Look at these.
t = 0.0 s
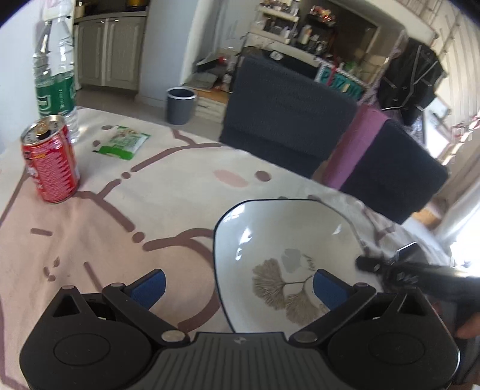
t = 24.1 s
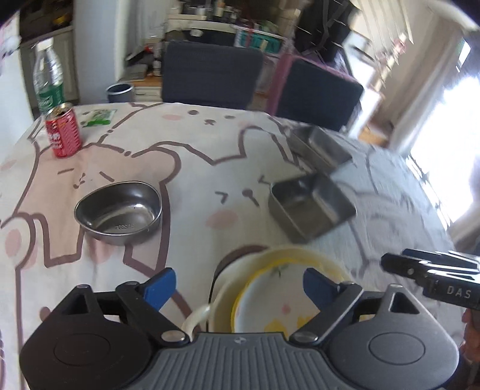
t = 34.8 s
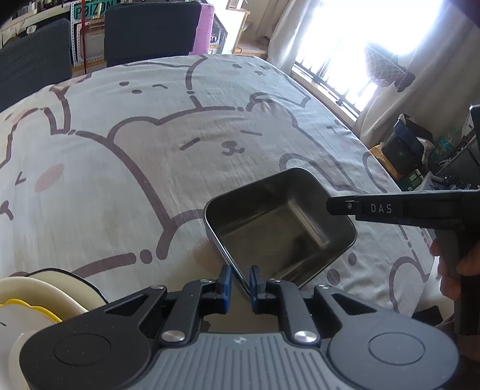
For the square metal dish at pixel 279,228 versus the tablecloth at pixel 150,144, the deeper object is the tablecloth.
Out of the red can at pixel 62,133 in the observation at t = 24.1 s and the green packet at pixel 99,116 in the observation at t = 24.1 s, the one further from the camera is the green packet.
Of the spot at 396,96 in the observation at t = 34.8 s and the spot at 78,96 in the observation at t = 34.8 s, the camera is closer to the spot at 78,96 in the observation at t = 34.8 s.
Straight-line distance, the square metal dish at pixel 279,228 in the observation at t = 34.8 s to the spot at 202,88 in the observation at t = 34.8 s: 30.8 centimetres.
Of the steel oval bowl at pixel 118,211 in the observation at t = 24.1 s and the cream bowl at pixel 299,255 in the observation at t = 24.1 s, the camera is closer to the cream bowl.
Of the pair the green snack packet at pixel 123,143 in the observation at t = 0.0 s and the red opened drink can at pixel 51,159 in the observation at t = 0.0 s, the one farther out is the green snack packet.
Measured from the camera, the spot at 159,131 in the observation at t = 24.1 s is 41.2 centimetres away.
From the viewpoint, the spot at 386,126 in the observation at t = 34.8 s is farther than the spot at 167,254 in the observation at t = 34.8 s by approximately 137.8 centimetres.
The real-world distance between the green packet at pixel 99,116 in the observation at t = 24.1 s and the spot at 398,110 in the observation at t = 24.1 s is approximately 323.6 centimetres.
